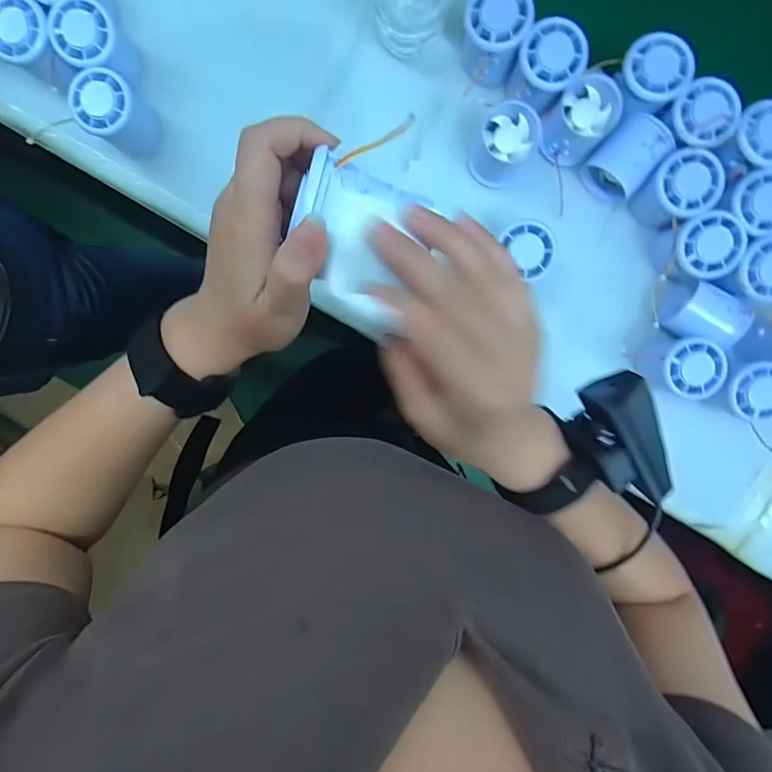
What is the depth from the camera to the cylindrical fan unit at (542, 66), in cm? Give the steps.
Opposite edges: (573, 22), (527, 103)
Real span across the line of sight: about 8.5 cm
Span in the image = sqrt((573 - 527)^2 + (103 - 22)^2) = 93 px
Focal length: about 430 px
Depth = focal length * real span / span in the image = 430 * 8.5 / 93 = 39.3 cm
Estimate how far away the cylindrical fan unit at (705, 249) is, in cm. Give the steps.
Opposite edges: (650, 245), (748, 245)
Real span across the line of sight: about 9.2 cm
Span in the image = 748 - 650 = 98 px
Depth = focal length * real span / span in the image = 430 * 9.2 / 98 = 40.4 cm
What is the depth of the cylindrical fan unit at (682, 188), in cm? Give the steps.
Opposite edges: (715, 154), (649, 228)
Real span across the line of sight: about 9.1 cm
Span in the image = sqrt((715 - 649)^2 + (228 - 154)^2) = 99 px
Depth = focal length * real span / span in the image = 430 * 9.1 / 99 = 39.5 cm
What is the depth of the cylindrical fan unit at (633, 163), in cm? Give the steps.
Opposite edges: (661, 120), (593, 193)
Real span across the line of sight: about 9.2 cm
Span in the image = sqrt((661 - 593)^2 + (193 - 120)^2) = 100 px
Depth = focal length * real span / span in the image = 430 * 9.2 / 100 = 39.6 cm
